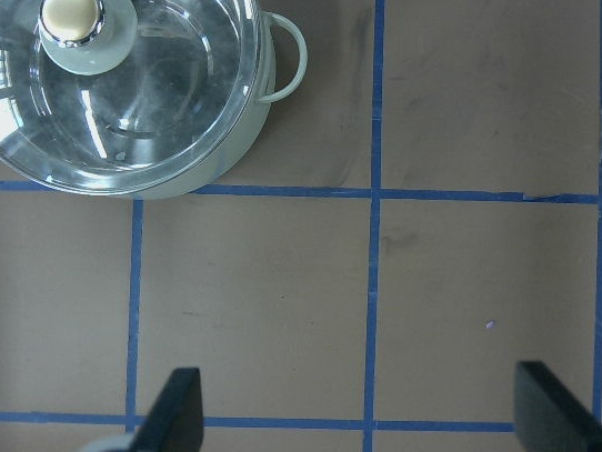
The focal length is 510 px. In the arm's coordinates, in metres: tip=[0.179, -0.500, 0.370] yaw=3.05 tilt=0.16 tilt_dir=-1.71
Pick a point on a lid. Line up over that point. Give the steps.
Lid: at (109, 38)
Going straight down, the gripper lands at: (327, 264)
Offset right in the picture ≈ -0.149 m
Offset up in the picture ≈ 0.173 m
Picture right, in the arm's axes = (cos(yaw), sin(yaw)) = (cos(3.05), sin(3.05)) = (-0.996, 0.091)
Picture up, in the arm's axes = (-sin(yaw), cos(yaw)) = (-0.091, -0.996)
Move = offset right × picture right + offset up × picture up = -0.149 × (-0.996, 0.091) + 0.173 × (-0.091, -0.996) = (0.133, -0.186) m
Target = tip + move = (0.179, -0.500) + (0.133, -0.186) = (0.312, -0.686) m
Length of the move = √(0.133² + (-0.186)²) = 0.229 m
Lined up to begin with (within 0.02 m)? 0.229 ≥ 0.02, so no
